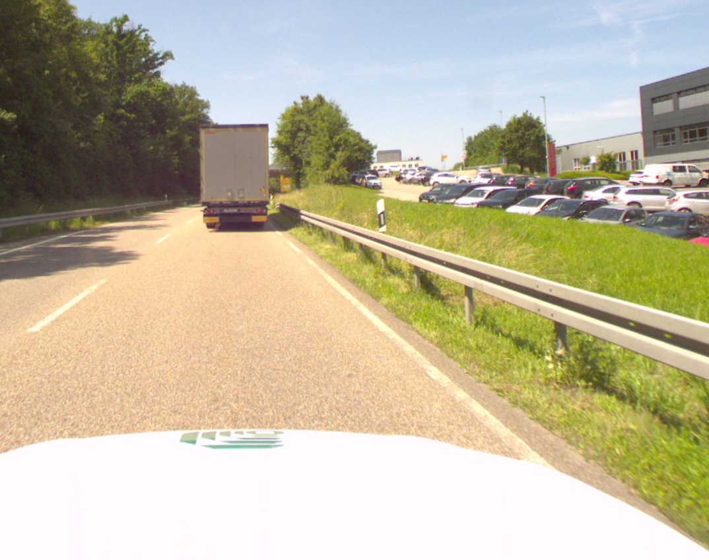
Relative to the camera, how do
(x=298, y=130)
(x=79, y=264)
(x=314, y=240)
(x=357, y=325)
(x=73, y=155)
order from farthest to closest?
(x=298, y=130) → (x=73, y=155) → (x=314, y=240) → (x=79, y=264) → (x=357, y=325)

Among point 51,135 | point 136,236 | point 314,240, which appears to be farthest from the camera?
point 51,135

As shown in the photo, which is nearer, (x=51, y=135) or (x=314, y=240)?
(x=314, y=240)

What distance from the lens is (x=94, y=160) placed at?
47.3m

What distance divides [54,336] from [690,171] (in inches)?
2340

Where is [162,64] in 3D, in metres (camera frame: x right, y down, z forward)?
(-20.14, -21.99, 62.08)

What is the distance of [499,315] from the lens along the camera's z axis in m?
8.63

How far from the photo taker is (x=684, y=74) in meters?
68.8

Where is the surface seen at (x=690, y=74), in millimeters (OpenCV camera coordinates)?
(31736, -20171, 68493)

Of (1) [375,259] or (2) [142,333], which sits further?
(1) [375,259]

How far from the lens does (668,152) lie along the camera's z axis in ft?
238

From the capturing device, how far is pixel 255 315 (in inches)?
310

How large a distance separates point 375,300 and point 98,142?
40.0 meters

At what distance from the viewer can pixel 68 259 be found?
46.0 feet

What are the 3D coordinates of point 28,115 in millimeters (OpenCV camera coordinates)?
(-16902, -8182, 29673)

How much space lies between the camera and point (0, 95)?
29.1 metres

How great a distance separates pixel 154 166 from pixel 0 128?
1763 inches

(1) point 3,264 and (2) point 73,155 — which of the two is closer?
(1) point 3,264

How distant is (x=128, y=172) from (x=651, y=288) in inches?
2158

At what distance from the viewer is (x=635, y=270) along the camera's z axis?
12.7 m

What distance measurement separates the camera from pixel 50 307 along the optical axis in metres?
7.98

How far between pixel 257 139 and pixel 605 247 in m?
12.1

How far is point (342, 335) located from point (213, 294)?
3070mm
